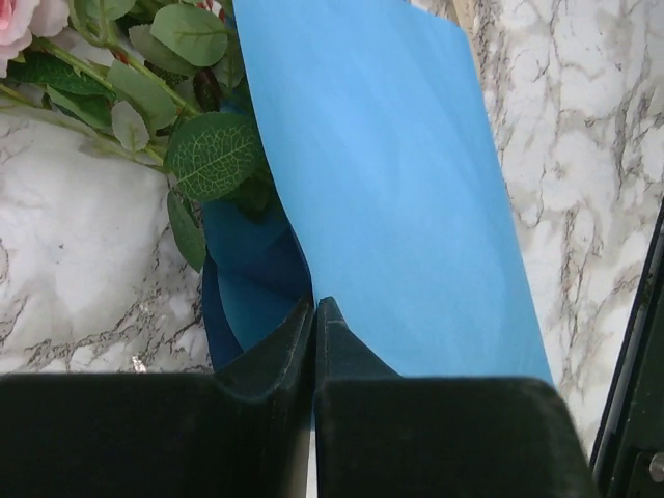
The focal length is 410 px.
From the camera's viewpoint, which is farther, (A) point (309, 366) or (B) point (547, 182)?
(B) point (547, 182)

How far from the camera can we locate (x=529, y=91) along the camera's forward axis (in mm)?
350

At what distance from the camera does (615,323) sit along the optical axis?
1.291 ft

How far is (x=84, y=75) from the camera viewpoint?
0.18 meters

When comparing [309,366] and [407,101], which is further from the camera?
[407,101]

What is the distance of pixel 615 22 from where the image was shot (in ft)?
1.26

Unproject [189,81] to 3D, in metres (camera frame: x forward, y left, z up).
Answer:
(0.216, 0.078, 0.092)

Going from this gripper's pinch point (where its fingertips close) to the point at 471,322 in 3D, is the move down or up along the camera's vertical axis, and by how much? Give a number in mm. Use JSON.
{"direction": "down", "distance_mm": 20}

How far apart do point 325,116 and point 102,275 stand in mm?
163

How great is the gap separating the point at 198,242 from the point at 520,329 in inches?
8.36

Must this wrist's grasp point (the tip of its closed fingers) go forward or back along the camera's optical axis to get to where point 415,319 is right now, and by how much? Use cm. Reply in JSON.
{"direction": "forward", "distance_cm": 4.8}

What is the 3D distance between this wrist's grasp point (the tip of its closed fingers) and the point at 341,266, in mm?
26

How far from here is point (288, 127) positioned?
0.17 m

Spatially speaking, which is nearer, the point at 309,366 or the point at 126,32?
the point at 309,366

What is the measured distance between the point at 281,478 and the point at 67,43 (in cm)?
21.5

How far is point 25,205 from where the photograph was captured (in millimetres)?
225

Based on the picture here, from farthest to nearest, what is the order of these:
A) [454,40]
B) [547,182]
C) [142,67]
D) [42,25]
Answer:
[547,182], [454,40], [142,67], [42,25]

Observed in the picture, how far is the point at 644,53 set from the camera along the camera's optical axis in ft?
1.31

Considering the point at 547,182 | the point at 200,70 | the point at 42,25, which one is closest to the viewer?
the point at 42,25

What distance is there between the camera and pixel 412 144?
0.22 meters

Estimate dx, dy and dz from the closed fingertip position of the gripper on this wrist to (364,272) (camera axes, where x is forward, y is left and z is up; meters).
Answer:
(0.029, -0.019, 0.011)

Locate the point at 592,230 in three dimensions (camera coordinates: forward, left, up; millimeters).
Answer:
(379, -243, 22)

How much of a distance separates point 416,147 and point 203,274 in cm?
14.6

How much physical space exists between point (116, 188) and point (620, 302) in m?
0.45

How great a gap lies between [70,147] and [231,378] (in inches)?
8.75

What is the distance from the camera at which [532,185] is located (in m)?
0.35

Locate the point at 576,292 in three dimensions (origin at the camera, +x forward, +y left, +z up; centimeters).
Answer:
(37.3, -22.4, -3.5)
